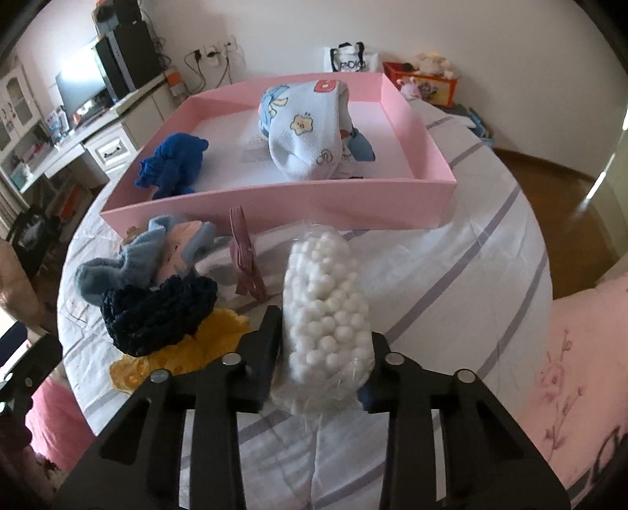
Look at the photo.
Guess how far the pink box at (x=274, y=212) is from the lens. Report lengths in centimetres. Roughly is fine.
16

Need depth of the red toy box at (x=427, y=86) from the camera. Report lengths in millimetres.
865

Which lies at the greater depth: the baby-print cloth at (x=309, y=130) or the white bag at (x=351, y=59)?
white bag

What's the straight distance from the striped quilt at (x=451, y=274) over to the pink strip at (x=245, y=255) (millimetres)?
131

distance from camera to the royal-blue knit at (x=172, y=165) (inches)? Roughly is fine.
7

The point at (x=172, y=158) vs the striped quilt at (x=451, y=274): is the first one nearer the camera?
no

